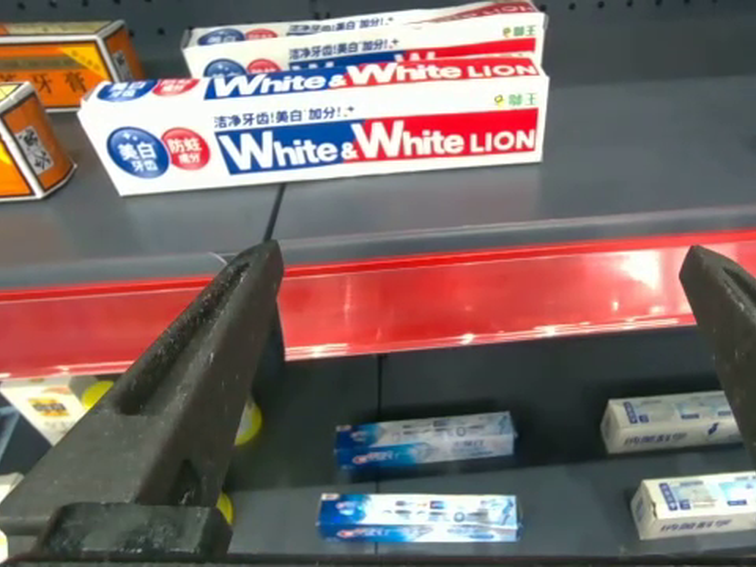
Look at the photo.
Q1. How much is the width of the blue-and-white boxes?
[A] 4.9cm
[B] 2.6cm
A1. [A] 4.9cm

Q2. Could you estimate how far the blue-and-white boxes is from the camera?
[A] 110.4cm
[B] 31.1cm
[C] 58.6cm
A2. [C] 58.6cm

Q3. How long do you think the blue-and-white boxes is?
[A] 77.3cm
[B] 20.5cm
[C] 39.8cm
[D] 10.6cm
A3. [B] 20.5cm

